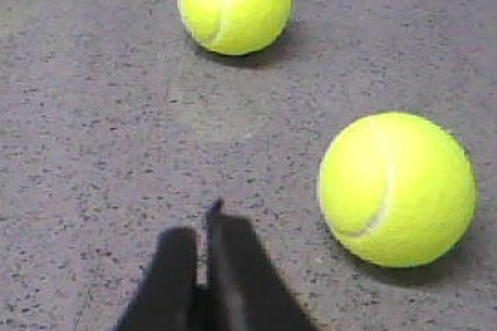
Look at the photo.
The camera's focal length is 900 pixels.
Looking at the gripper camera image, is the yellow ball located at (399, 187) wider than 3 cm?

Yes

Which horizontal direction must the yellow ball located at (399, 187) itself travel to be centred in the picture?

Left

